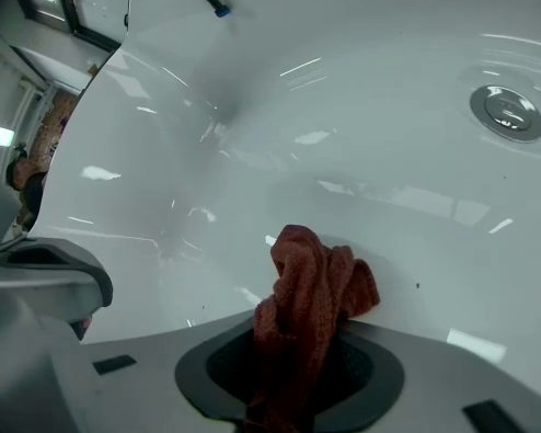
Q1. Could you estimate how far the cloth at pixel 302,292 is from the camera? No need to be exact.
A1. Roughly 0.08 m.

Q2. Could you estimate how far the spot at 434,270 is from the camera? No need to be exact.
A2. Roughly 0.07 m.

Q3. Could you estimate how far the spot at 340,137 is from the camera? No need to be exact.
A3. Roughly 0.15 m.

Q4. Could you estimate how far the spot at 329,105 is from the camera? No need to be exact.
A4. Roughly 0.17 m.

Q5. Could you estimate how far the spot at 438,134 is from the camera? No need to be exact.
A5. Roughly 0.08 m.

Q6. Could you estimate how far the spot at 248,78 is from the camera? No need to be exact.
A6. Roughly 0.29 m.

